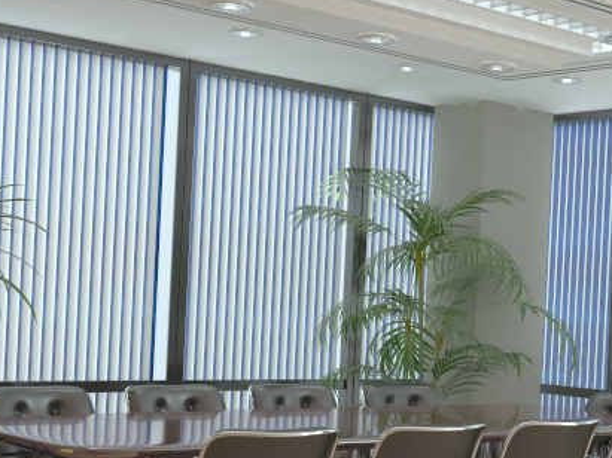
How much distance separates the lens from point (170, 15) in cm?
804

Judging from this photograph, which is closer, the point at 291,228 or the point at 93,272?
the point at 93,272

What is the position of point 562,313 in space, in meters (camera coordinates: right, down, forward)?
(2.15, 0.70, 10.86)

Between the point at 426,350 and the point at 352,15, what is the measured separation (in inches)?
152

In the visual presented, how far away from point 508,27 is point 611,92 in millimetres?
2512

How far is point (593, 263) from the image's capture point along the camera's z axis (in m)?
10.6

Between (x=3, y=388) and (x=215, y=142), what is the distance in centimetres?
320

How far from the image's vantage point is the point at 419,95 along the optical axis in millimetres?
10393

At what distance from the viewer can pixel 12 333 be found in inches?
347

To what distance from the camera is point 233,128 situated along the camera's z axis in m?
9.87

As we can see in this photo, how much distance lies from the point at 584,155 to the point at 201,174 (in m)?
3.20

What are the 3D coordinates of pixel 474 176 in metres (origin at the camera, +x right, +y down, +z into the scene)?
(1.34, -0.42, 10.41)

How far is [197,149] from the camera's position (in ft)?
31.6

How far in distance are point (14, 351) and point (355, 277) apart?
2789mm

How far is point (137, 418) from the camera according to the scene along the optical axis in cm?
681

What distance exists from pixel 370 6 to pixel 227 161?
307cm

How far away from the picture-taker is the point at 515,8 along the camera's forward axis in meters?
7.25

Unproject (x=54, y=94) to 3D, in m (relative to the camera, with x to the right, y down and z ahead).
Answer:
(-1.64, -0.88, 9.06)

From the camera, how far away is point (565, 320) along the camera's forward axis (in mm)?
10829
